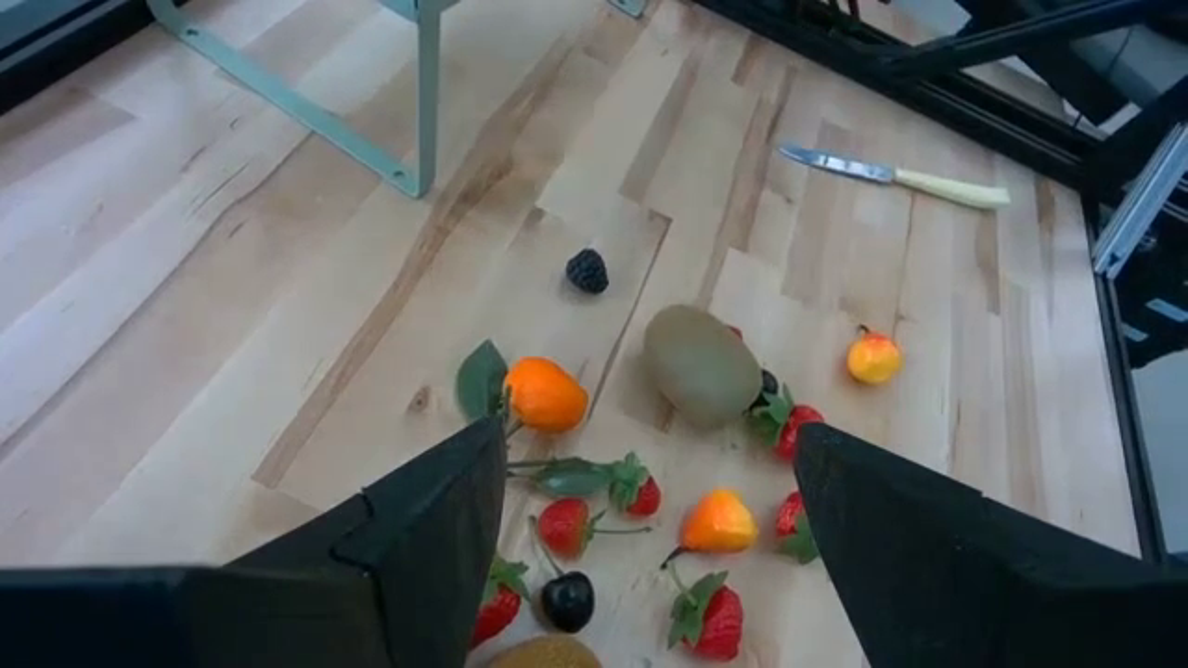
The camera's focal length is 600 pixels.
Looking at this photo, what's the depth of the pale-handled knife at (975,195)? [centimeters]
Approx. 51cm.

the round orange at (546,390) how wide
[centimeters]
Approx. 4cm.

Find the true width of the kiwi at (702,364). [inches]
Approx. 3in.

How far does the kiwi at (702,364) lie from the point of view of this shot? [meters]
Approx. 0.31m.

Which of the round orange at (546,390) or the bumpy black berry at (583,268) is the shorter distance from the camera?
The round orange.

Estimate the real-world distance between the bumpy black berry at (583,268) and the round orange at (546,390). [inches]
Approx. 4in.

